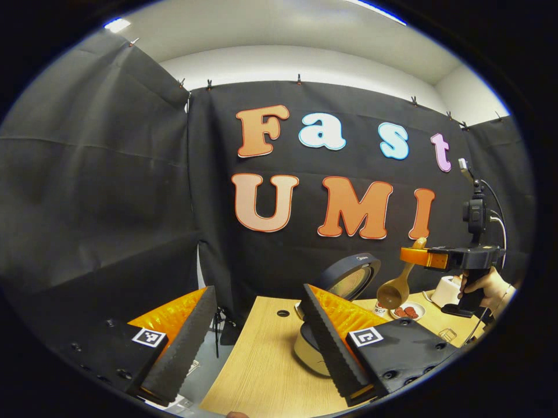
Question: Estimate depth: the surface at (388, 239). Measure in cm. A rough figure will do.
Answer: 82 cm

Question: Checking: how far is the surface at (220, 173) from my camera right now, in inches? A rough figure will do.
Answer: 36 in

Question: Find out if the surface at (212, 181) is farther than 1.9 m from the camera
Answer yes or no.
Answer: No

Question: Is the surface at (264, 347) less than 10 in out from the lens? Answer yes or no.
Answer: No

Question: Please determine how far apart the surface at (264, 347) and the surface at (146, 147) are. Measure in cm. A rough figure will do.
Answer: 94 cm

